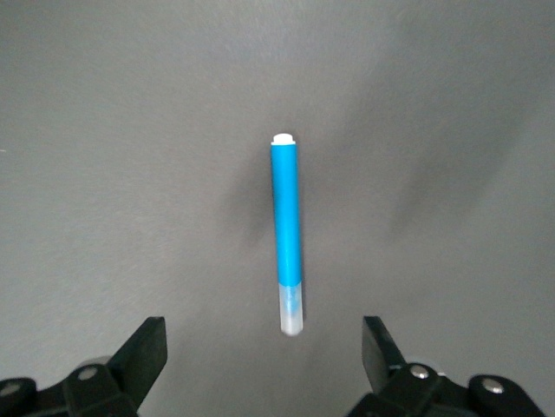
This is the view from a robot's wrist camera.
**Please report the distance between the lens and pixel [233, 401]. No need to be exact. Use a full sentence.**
From the lens, pixel [233, 401] is about 24 centimeters away.

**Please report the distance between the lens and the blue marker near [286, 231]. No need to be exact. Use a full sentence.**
From the lens, the blue marker near [286, 231] is about 21 centimeters away.

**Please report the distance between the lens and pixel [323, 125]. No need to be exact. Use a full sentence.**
From the lens, pixel [323, 125] is about 21 centimeters away.

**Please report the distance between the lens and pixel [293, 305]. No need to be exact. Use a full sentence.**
From the lens, pixel [293, 305] is about 23 centimeters away.

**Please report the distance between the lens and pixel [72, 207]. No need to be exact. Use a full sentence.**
From the lens, pixel [72, 207] is about 21 centimeters away.

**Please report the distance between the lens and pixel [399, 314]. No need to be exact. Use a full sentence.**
From the lens, pixel [399, 314] is about 24 centimeters away.

